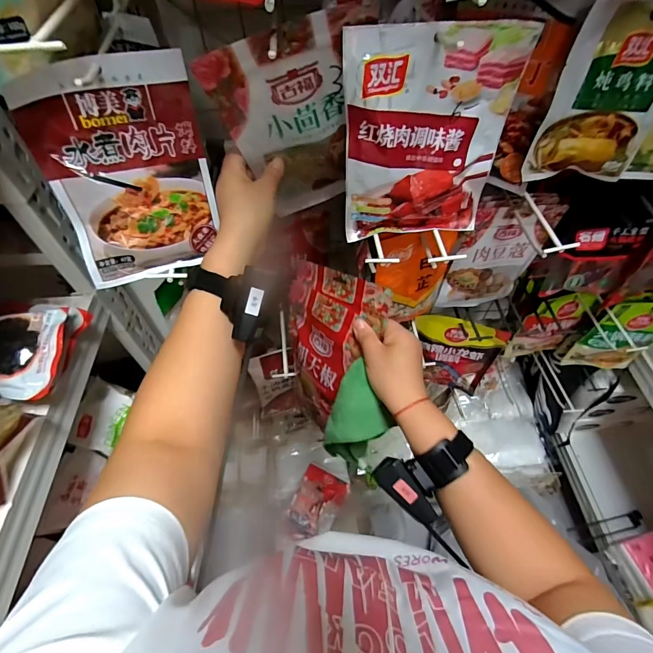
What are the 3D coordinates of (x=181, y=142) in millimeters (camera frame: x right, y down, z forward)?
(-144, -183, 366)

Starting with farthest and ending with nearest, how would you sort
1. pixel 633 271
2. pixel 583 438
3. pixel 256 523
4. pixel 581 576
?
pixel 583 438, pixel 256 523, pixel 633 271, pixel 581 576

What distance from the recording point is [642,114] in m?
0.392

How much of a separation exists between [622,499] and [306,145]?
1301 mm

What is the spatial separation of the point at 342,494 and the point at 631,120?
1003 millimetres

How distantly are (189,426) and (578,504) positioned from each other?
132.4 cm

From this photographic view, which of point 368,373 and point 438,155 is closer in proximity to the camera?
point 438,155

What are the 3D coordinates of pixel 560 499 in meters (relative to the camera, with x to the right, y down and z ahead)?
(0.785, 0.580, 1.240)

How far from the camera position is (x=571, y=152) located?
42.0 centimetres

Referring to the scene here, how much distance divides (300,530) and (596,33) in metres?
1.035

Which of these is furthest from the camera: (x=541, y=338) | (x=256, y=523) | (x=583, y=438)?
(x=583, y=438)

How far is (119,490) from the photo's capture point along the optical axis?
251 millimetres

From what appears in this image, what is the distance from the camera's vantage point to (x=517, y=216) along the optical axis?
1.684 ft

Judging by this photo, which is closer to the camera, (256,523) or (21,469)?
(21,469)

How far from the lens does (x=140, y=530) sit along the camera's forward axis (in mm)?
222

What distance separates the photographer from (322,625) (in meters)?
0.206

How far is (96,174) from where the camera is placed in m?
0.348

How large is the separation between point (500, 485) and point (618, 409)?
1.173 meters

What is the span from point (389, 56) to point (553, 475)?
1.247 metres

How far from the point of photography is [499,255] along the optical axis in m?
0.566

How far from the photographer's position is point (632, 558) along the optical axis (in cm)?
94.1

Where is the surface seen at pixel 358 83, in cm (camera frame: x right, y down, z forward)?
(2.8, -21.4, 32.5)

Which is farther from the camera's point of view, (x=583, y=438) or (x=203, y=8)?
(x=583, y=438)
